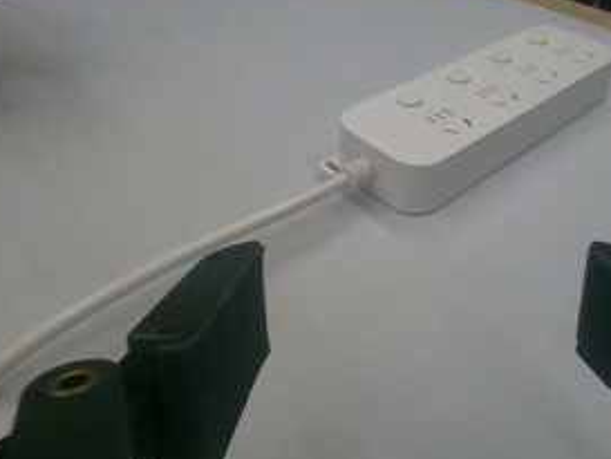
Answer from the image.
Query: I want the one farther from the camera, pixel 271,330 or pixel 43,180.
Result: Pixel 43,180 is farther.
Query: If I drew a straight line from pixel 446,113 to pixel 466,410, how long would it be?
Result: Close to 15.7 centimetres.
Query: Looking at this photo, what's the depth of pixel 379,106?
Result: I'd estimate 26.6 centimetres.
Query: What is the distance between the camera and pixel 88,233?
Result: Approximately 25.2 centimetres.
